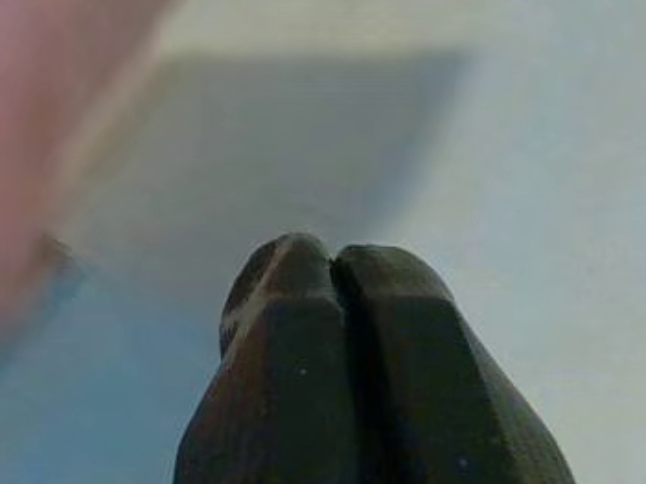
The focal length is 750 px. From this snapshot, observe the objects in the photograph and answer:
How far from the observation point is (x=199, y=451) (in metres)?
0.07

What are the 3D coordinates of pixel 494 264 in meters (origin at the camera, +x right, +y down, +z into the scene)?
(0.077, 0.010, 0.350)

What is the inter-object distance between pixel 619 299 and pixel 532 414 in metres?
0.27

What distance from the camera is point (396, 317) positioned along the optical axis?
74mm

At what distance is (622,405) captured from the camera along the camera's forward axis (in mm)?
282

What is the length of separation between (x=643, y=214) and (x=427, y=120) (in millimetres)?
141

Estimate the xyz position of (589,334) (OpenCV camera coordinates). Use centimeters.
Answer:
(10.6, 3.7, 30.9)

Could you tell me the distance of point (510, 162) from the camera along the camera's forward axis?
1.338 ft

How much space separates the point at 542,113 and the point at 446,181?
81mm

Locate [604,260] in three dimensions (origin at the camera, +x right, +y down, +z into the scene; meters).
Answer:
(0.123, 0.008, 0.340)

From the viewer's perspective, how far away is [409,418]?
0.209 feet

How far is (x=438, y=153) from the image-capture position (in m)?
0.42

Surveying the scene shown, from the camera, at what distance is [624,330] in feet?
1.01

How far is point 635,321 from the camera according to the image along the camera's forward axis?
12.23 inches

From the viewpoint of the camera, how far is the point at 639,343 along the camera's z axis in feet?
0.99
